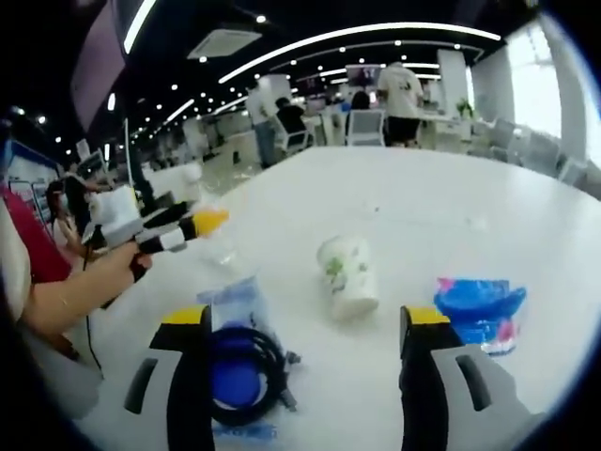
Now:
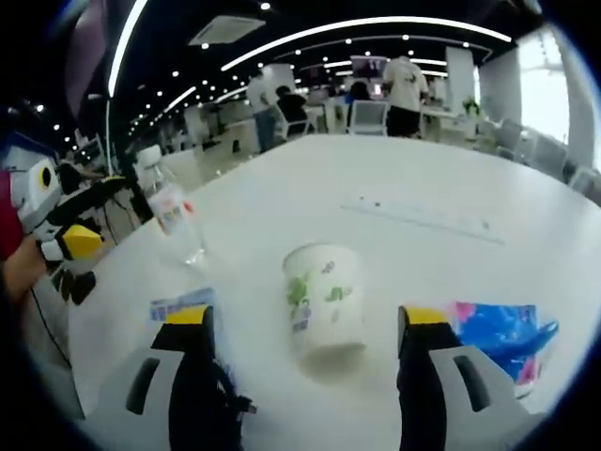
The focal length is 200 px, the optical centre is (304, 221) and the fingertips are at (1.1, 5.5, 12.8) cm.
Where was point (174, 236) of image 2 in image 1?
[209, 241]
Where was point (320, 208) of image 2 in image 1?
[335, 212]
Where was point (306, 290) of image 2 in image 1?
[342, 265]
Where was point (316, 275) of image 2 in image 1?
[348, 255]
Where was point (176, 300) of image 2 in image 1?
[221, 290]
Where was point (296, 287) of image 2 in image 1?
[334, 263]
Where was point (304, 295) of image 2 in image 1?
[341, 268]
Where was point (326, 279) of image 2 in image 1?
[354, 258]
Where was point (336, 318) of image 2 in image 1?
[363, 282]
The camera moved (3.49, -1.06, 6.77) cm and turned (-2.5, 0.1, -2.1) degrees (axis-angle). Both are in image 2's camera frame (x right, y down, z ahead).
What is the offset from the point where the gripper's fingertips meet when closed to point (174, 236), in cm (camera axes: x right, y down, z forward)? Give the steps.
Same point in image 1: (209, 241)
Lens distortion: too large to triangulate
Depth by eye ≈ 22.4 cm
Right of the camera ≈ -17.3 cm
Down from the camera ≈ 1.9 cm
Offset = (right, down, depth) − fingertips = (-17.3, 1.9, 22.4) − (1.1, 5.5, 12.8) = (-18.4, -3.6, 9.6) cm
Between the fingers? no
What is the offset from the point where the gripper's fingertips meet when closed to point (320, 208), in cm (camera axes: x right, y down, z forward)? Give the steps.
Same point in image 1: (335, 212)
Lens distortion: small
With the camera's turn undone = (335, 212) rotated by (2.5, -0.1, 2.1) degrees = (335, 204)
Parallax in x = 335 − 320 = 15 px
Pixels from centre = 335 − 304 = 31 px
Depth = (focal length × move right − pixels from centre × move ahead) ÷ parallax = (200 × 3.49 − 31 × 6.77) ÷ 15 = (698 − 209.87) ÷ 15 = 488.13 ÷ 15 = 32.5 cm
Right of the camera ≈ 2.6 cm
Down from the camera ≈ -2.3 cm
Offset = (right, down, depth) − fingertips = (2.6, -2.3, 32.5) − (1.1, 5.5, 12.8) = (1.5, -7.8, 19.7) cm
Between the fingers? no
